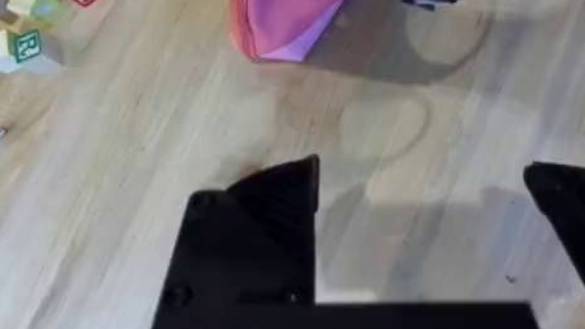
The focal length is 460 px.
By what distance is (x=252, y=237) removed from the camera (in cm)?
14.3

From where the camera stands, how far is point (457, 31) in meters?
0.391

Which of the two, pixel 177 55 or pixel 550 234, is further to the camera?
pixel 177 55

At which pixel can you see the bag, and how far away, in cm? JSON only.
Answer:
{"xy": [284, 5], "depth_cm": 37.2}

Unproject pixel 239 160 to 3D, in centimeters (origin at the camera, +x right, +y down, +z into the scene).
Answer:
(-4.7, -0.4, 41.9)

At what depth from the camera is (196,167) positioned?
1.406 ft

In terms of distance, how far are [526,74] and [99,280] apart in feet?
1.359

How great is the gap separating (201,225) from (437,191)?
0.266 meters

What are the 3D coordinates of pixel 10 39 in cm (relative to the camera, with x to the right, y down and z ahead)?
(-28.2, -12.5, 47.3)

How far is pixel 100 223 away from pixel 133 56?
6.53 inches

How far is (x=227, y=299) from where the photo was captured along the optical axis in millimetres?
123

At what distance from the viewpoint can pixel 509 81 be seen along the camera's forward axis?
14.65 inches

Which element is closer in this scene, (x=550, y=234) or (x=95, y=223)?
(x=550, y=234)

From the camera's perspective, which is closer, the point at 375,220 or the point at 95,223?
the point at 375,220

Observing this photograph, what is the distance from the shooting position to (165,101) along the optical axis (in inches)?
17.68

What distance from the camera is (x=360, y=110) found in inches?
15.73

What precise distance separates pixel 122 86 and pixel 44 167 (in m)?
0.110

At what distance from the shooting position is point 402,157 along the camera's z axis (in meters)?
0.383
